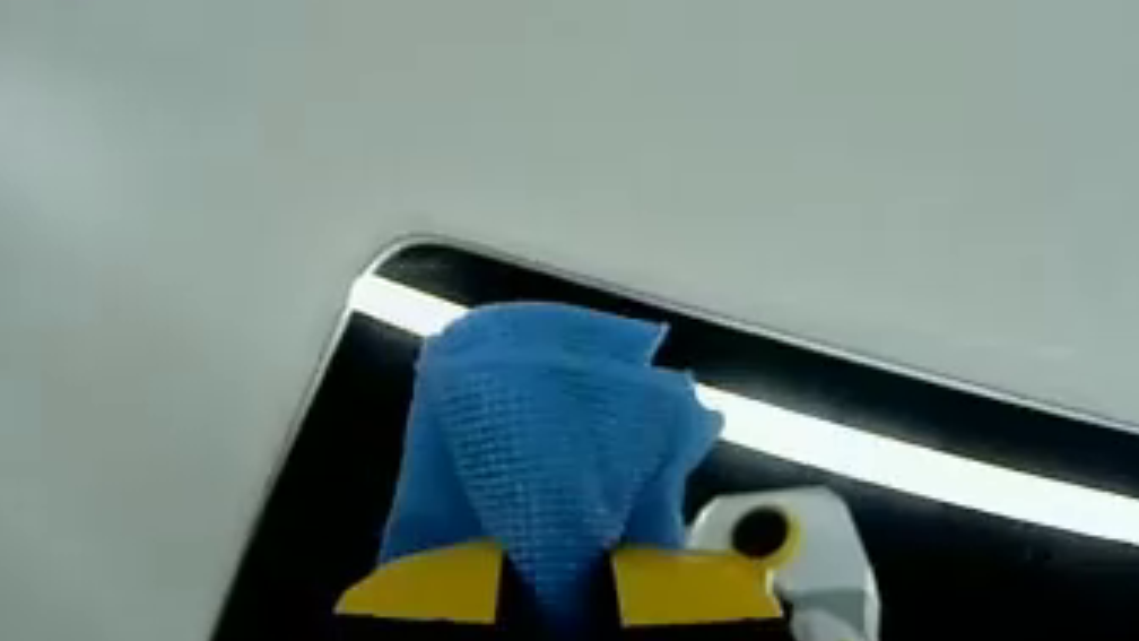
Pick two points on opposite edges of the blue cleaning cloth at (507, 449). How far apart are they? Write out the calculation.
Physical size ≈ 4.6 cm
Edges: (407, 427), (681, 488)
Size in pixels = √((681 - 407)² + (488 - 427)²) = 281 px
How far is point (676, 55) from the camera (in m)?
0.174
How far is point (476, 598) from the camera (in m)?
0.085
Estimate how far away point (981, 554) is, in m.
0.103
